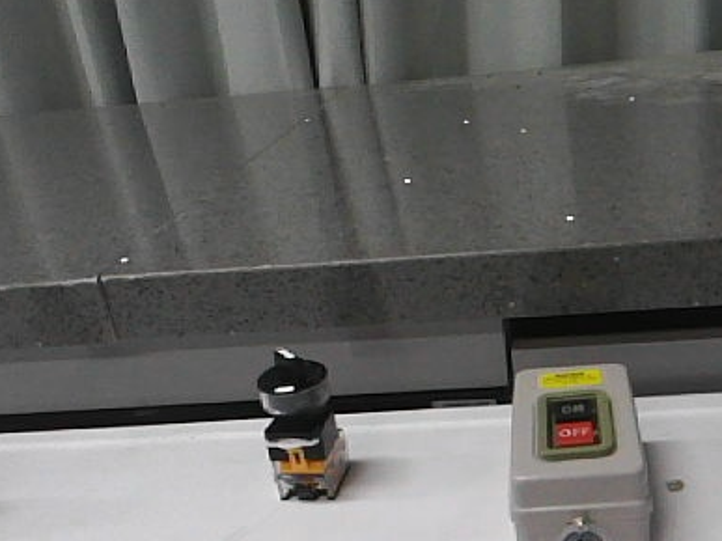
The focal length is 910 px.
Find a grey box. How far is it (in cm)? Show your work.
Location: (579, 469)
Endpoints: (509, 471), (647, 463)
Size in pixels = sqrt((647 - 509)^2 + (471 - 463)^2) = 138 px
Real size ≈ 5.7 cm
Distance from the camera = focal length * real size / size in pixels = 910 * 5.7 / 138 = 37.6 cm
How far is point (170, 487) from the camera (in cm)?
49.3
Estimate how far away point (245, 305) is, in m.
0.51
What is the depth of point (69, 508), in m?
0.48
